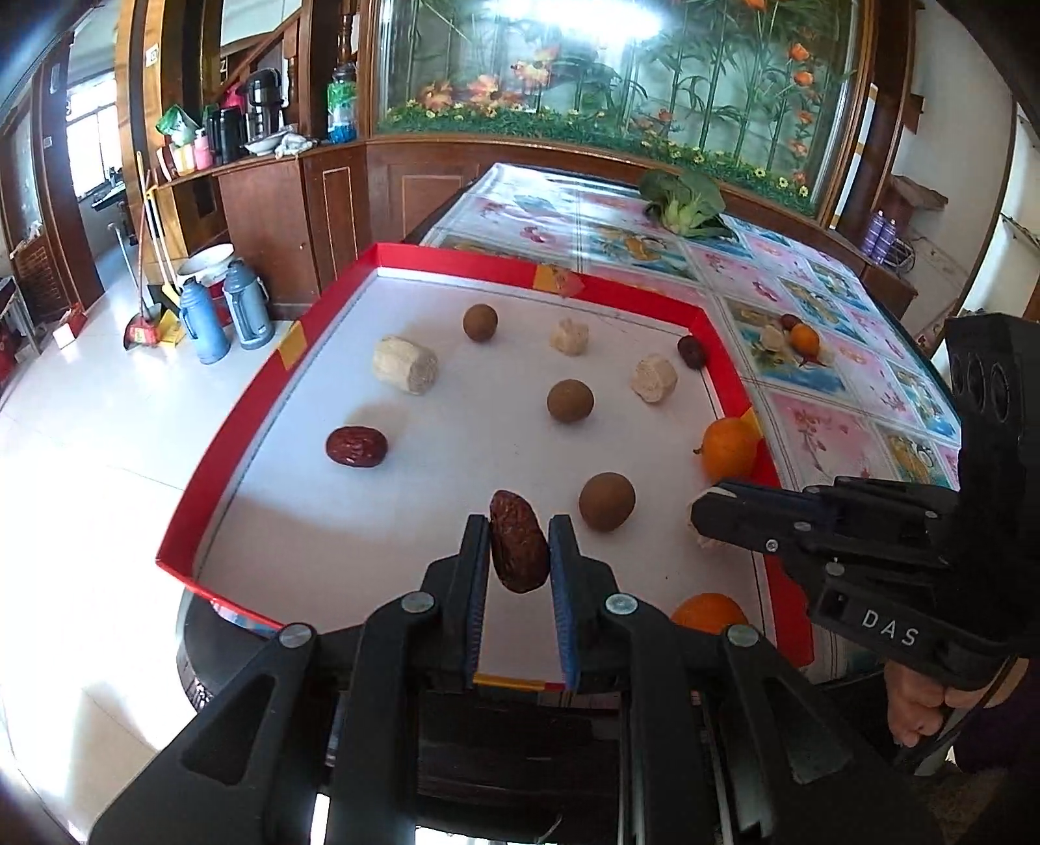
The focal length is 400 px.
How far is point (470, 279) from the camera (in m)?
0.281
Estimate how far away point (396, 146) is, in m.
1.085
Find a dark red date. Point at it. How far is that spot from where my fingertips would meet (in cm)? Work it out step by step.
Where the fingertips would meet: at (514, 532), depth: about 13.1 cm
Dark red date: at (351, 444), depth: about 16.0 cm
Forward = object depth - fingertip depth = 16.0 - 13.1 = 2.9 cm
Right of the fingertips: about -6.9 cm
Down from the fingertips: about -2.8 cm
Total distance = sqrt(forward^2 + right^2 + down^2) = sqrt(2.9^2 + (-6.9)^2 + (-2.8)^2) = 8.0 cm
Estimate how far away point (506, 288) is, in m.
0.281
